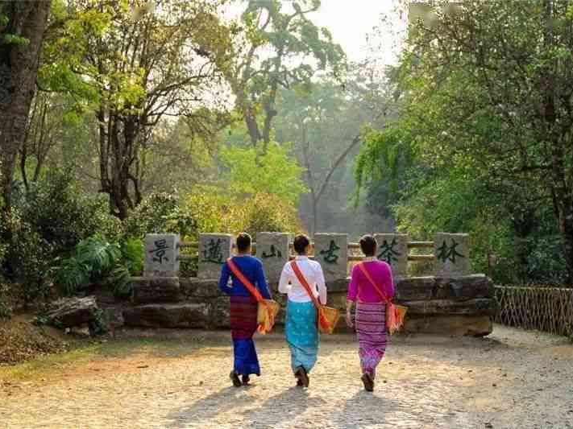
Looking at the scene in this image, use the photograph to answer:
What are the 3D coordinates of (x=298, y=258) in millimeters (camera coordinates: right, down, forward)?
(138, 506, 9392)

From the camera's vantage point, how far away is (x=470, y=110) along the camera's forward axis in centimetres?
1605

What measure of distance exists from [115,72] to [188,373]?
29.9 feet

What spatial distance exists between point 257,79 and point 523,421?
36887 millimetres

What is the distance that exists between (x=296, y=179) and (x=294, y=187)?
1024mm

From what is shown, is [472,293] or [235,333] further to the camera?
[472,293]

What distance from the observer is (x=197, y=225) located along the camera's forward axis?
20.1 m

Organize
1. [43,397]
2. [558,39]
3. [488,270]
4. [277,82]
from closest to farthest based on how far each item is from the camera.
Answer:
[43,397] → [558,39] → [488,270] → [277,82]

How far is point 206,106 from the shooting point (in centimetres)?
2602

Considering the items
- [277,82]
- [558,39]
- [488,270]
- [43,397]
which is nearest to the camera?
[43,397]

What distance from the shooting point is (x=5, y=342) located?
41.3 feet

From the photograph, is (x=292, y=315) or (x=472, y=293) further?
(x=472, y=293)

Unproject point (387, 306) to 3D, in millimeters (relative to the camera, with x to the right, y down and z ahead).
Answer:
(1145, 1044, 9366)

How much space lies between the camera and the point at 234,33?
2407 cm

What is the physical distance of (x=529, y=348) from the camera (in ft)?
48.4

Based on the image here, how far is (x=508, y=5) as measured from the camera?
48.5 feet

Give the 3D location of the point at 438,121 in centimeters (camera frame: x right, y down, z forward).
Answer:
(311, -191, 1683)

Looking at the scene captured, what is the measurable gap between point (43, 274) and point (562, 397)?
32.1ft

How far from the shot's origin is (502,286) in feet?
73.1

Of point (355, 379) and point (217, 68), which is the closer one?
point (355, 379)

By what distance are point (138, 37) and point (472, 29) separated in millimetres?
11458

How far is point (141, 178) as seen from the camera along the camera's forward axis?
31861mm

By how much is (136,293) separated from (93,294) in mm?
1064
